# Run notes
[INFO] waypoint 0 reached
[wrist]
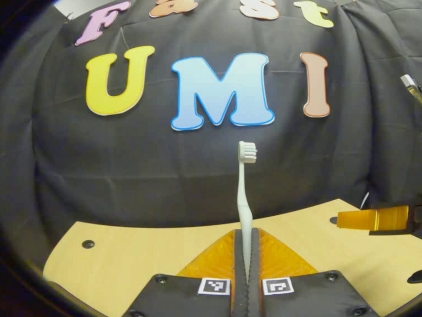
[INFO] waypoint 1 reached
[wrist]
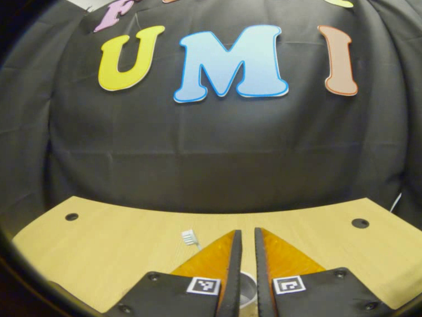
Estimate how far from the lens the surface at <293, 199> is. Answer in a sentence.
The image puts the surface at <293, 199> at a depth of 59.2cm.
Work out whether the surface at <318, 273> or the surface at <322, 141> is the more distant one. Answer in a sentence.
Given the surface at <318, 273> and the surface at <322, 141>, the farther one from the lens is the surface at <322, 141>.
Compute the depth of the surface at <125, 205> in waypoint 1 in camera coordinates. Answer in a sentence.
The surface at <125, 205> in waypoint 1 lies at roughly 70.4cm from the camera.
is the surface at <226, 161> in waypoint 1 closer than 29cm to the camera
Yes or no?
No.
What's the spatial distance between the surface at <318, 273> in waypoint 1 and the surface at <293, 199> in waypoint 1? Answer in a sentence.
The surface at <293, 199> in waypoint 1 lies at a distance from the surface at <318, 273> in waypoint 1 of about 60.1cm.
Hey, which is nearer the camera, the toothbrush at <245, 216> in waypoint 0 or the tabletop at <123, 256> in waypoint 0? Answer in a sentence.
In the depth comparison of the toothbrush at <245, 216> in waypoint 0 and the tabletop at <123, 256> in waypoint 0, the closer one is the toothbrush.
